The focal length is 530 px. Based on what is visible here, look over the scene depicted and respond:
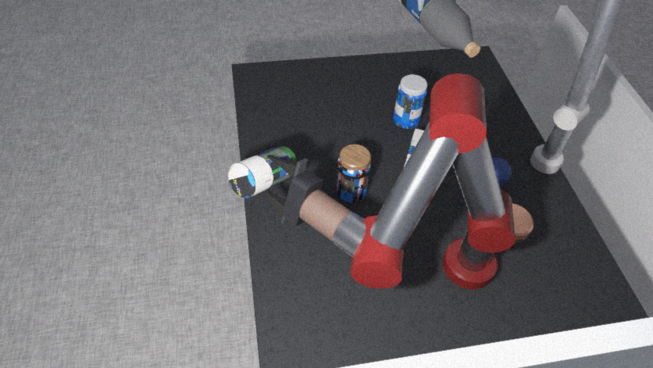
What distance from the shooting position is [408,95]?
123.1 centimetres

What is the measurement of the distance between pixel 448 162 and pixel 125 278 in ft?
4.43

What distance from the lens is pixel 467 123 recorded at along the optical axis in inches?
28.51

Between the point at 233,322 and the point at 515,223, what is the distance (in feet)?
3.17

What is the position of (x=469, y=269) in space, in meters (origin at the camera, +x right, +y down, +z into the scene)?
(0.276, 0.165, 1.024)

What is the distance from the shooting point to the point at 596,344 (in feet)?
1.29

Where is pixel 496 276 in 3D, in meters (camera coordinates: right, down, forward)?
(0.339, 0.185, 1.060)

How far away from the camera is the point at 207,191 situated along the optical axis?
6.596 feet

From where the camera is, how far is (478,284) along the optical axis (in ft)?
3.35

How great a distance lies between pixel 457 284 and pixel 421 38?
1902mm

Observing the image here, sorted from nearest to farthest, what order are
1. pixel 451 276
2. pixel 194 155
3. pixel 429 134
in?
pixel 429 134 < pixel 451 276 < pixel 194 155

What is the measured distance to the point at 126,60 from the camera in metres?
2.48

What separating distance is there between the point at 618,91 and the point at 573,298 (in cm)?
57.2

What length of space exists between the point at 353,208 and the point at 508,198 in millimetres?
341

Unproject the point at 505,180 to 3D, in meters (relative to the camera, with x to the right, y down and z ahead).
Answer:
(0.397, -0.007, 1.175)

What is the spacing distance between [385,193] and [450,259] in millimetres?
220

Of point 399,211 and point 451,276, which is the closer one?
point 399,211

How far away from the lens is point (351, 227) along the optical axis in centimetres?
83.3

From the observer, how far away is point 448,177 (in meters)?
1.22

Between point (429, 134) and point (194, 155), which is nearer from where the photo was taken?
point (429, 134)

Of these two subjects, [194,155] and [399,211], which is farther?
[194,155]

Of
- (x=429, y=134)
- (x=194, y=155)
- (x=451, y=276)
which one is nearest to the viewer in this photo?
(x=429, y=134)

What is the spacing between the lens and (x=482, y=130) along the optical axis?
0.73 meters
